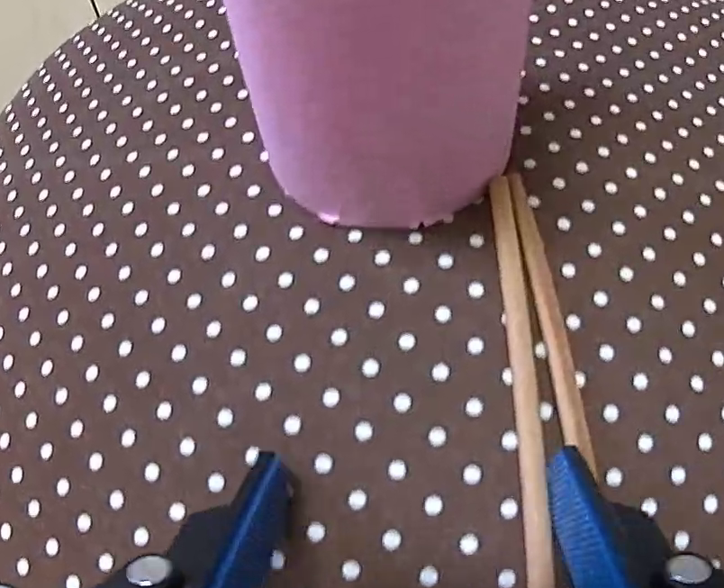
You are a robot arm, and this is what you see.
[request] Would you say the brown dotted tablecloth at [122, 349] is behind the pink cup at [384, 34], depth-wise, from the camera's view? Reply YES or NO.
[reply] YES
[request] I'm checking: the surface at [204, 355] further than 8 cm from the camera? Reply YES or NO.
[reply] YES
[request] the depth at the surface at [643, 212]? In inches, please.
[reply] About 6 in from the camera.
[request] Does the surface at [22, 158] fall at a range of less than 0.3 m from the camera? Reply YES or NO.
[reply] YES
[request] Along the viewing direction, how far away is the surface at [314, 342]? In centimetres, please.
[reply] Close to 14 cm.
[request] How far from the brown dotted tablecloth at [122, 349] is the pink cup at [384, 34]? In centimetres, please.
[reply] Best guess: 11 cm.
